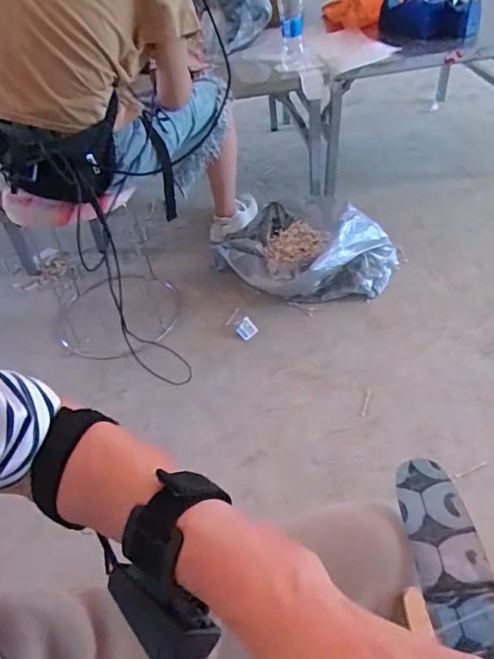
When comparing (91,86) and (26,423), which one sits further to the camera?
(91,86)

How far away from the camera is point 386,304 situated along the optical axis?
1392mm

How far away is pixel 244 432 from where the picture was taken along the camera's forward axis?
3.770 feet

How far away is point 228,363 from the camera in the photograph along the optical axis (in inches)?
50.87

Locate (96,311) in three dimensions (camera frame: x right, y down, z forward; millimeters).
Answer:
(-460, -56, 1544)

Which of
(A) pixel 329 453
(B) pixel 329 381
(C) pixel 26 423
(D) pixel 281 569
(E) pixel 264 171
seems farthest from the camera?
(E) pixel 264 171

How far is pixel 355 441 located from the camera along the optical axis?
1120 mm

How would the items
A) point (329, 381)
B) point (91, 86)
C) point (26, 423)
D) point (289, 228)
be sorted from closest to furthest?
point (26, 423) → point (91, 86) → point (329, 381) → point (289, 228)

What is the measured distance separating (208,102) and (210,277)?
0.481 meters

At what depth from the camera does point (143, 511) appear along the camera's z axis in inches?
10.35

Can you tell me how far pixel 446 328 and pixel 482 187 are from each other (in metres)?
0.649

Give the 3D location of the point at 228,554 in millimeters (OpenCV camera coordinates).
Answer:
(-9, 110, 247)

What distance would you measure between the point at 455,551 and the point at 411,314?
98.2 cm

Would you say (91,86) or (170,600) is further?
(91,86)

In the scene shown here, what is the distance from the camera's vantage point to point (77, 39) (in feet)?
2.836

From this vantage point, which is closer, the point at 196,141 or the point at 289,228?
the point at 196,141

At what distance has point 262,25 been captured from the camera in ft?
4.930

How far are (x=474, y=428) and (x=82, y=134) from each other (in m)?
1.013

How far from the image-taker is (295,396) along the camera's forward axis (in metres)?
1.210

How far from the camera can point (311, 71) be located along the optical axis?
4.449 feet

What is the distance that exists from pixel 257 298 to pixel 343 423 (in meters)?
0.448

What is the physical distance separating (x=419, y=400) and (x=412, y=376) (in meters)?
0.069

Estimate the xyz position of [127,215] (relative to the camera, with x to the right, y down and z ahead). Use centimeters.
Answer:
(-37.3, -35.7, 157.9)
